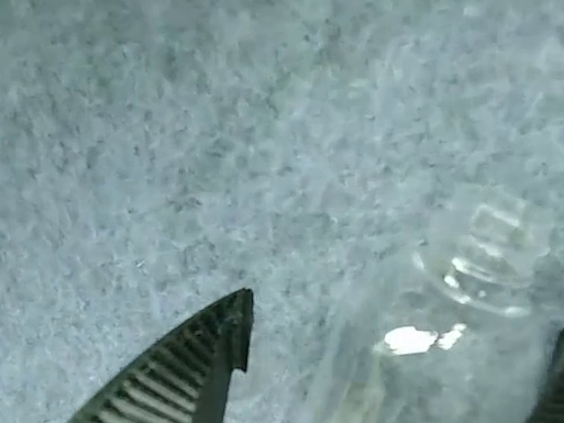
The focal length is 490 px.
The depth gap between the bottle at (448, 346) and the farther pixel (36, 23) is 39 mm.
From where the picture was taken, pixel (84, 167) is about 164 mm away.
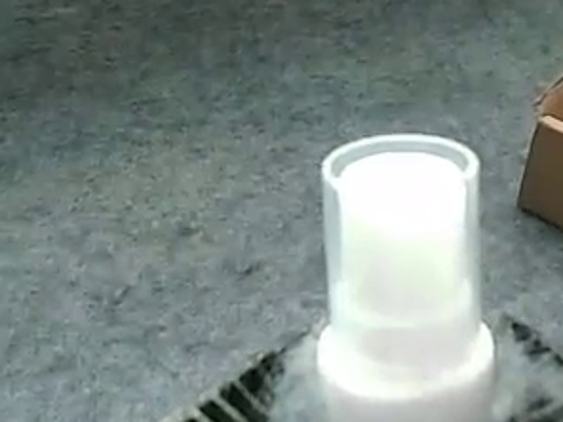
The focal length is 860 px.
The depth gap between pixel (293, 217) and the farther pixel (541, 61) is 72 mm.
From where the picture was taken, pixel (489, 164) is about 322 mm away.
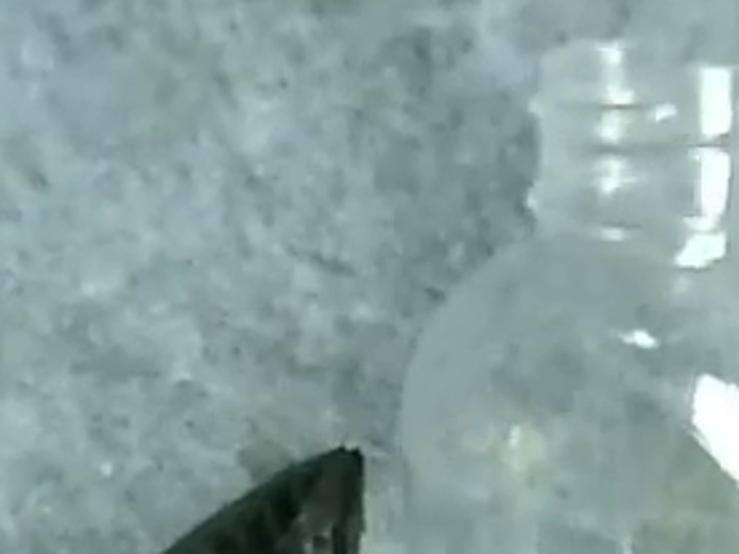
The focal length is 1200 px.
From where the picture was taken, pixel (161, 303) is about 118 mm away.
